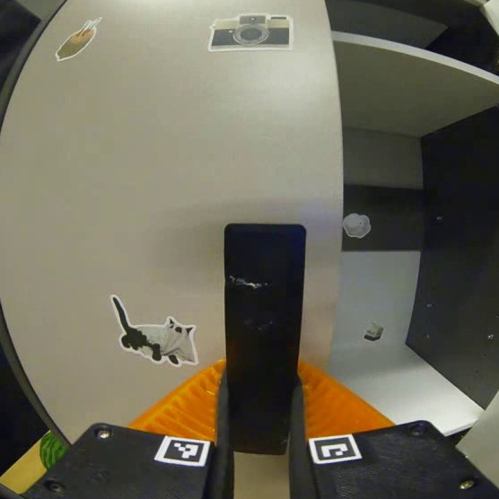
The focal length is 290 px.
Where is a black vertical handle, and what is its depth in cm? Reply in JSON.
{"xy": [263, 244], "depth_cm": 10.2}
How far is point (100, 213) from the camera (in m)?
0.143
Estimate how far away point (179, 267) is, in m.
0.146
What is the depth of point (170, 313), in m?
0.148
